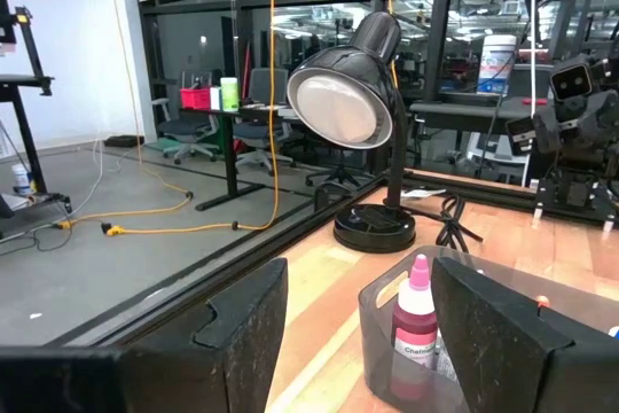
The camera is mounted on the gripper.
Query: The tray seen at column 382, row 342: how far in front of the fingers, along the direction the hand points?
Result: 116 millimeters
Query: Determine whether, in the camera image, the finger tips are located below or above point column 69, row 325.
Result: above
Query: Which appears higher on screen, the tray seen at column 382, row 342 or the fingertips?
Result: the fingertips
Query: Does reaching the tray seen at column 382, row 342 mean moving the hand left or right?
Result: right
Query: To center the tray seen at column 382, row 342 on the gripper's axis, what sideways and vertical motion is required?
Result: right: 26 millimeters; down: 120 millimeters
